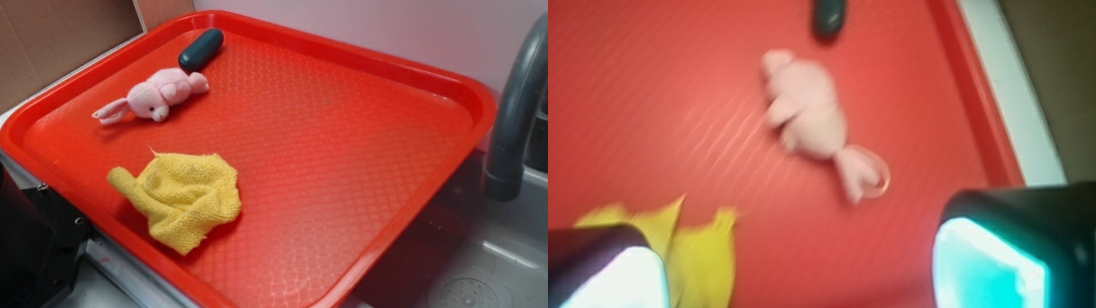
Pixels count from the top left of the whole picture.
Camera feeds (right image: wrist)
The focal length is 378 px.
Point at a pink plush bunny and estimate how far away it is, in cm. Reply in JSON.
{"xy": [809, 116], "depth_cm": 23.2}
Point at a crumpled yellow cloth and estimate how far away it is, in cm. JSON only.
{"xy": [690, 274], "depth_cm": 21.4}
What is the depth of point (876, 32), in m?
0.28
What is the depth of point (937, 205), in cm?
25.3
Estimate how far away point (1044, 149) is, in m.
0.28
